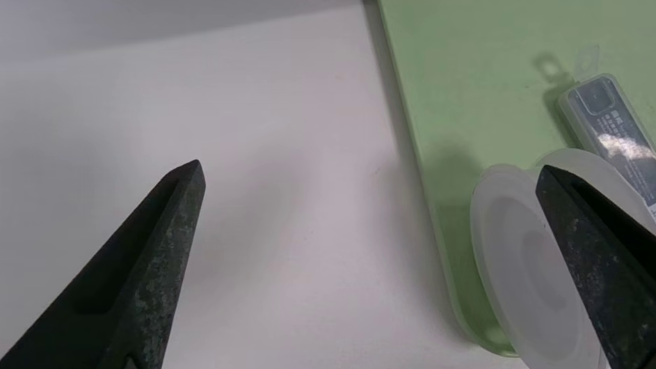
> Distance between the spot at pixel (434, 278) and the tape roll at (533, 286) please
I get 5.8 centimeters.
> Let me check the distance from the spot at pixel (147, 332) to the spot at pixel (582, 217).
Just about 9.2 centimeters.
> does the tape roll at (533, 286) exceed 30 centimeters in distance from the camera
No
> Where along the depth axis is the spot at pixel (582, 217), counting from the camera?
The camera is 9.7 centimeters from the spot at pixel (582, 217).
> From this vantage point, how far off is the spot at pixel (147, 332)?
Somewhere near 8.1 centimeters.
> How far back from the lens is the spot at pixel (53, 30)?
About 27.1 centimeters.
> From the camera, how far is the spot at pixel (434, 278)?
Depth: 25.5 centimeters.
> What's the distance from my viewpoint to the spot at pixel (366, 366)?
Its depth is about 24.5 centimeters.
